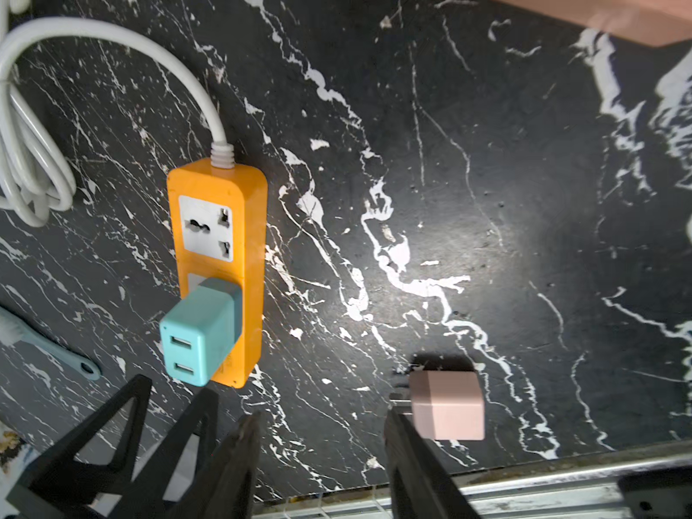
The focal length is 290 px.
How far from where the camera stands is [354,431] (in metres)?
0.267

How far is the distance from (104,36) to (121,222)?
117mm

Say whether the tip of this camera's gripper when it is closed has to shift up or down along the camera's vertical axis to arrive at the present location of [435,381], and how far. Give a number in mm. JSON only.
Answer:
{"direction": "down", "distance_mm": 28}

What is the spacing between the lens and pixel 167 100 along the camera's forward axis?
0.552 feet

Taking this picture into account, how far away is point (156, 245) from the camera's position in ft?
0.711

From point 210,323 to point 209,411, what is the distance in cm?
7.6

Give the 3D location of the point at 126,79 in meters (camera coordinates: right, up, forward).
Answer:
(-0.134, 0.102, 0.167)

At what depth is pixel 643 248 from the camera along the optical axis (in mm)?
161

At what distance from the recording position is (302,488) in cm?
33.0

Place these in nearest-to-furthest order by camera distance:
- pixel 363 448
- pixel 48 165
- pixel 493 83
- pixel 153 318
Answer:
pixel 493 83 → pixel 48 165 → pixel 153 318 → pixel 363 448

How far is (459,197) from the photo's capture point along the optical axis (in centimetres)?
16.5

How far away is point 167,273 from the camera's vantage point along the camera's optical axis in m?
0.227

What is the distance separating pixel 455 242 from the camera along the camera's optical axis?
0.176m

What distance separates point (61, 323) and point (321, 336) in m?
0.291

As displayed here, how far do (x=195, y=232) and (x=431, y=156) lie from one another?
0.140 m

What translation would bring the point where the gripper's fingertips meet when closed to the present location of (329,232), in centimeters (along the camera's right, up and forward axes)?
(-0.4, 6.7, 9.3)

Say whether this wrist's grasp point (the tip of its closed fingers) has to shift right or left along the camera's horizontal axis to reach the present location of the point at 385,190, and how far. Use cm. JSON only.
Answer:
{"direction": "right", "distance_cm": 2.9}

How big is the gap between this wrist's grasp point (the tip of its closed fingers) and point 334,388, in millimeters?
161

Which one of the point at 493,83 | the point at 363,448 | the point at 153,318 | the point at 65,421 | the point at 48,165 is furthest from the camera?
the point at 65,421

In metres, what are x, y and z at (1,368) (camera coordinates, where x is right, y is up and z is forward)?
(-0.474, -0.140, 0.358)

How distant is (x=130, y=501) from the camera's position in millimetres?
138

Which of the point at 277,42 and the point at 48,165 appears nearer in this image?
the point at 277,42

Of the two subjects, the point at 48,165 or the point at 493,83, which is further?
the point at 48,165

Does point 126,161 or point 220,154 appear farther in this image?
point 126,161

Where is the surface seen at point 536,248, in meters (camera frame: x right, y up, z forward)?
(0.105, 0.006, 0.170)

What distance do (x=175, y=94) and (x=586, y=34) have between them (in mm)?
204
